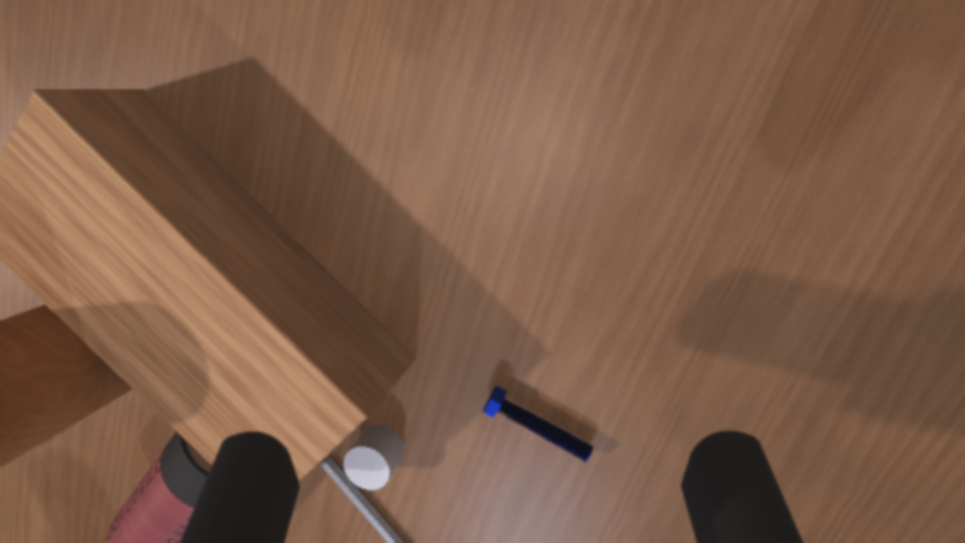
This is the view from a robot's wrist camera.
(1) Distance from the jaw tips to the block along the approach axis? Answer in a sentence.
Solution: Depth-wise, along the approach, the block lies in front of the fingers by 54 mm.
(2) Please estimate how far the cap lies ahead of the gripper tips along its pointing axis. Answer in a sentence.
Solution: In the gripper's forward direction, the gap from the tips to the cap measures 45 mm.
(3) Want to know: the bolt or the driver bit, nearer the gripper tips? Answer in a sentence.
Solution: Looking at the bolt and the driver bit, the one closer to the robot's fingers is the bolt.
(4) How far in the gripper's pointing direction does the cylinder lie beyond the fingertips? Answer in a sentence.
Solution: Ignoring sideways offset, the cylinder is ahead of the fingertips along the gripper's pointing direction by 39 mm.
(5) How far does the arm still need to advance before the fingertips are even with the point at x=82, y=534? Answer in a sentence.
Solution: In the gripper's forward direction, the gap from the tips to the point at x=82, y=534 measures 65 mm.
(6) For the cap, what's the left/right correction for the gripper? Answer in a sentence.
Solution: The side offset from the fingertips to the cap works out to 37 mm to the left.
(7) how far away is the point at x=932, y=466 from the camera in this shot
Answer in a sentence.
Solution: The estimated depth of the point at x=932, y=466 from the camera is 170 mm.
